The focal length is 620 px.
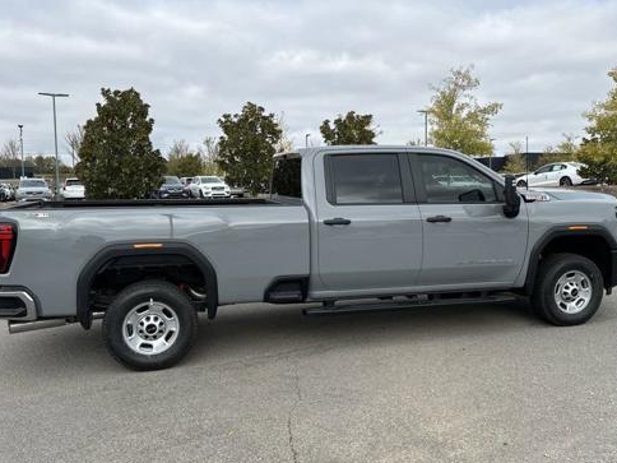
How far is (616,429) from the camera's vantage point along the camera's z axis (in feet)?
13.0

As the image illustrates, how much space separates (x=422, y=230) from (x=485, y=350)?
4.15 ft

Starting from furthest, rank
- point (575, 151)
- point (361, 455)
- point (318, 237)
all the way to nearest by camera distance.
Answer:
point (575, 151), point (318, 237), point (361, 455)

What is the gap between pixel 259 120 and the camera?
25.8 m

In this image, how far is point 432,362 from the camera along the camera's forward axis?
17.7 ft

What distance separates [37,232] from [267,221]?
187cm

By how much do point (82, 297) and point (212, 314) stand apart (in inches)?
43.6

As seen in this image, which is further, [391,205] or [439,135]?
[439,135]

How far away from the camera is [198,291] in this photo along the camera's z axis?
5901 mm

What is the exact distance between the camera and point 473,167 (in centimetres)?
626

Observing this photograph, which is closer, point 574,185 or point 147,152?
point 147,152

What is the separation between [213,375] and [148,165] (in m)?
14.0

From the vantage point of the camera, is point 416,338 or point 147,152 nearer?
point 416,338

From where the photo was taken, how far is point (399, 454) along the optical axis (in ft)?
12.1

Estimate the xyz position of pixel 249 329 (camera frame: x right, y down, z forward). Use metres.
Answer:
(-0.65, 1.07, 6.74)

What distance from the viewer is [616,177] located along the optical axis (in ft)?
93.2

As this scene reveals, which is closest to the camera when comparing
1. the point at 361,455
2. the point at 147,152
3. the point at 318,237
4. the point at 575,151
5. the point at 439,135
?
the point at 361,455

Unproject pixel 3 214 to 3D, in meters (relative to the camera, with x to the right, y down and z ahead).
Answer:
(-2.46, -0.13, 5.04)

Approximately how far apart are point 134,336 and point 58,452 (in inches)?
60.8

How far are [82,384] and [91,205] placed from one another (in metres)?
1.62

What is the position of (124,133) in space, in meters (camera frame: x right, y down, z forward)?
(-5.30, -2.82, 17.97)

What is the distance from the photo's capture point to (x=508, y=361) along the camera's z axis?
5376 millimetres

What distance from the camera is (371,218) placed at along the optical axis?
19.0 feet
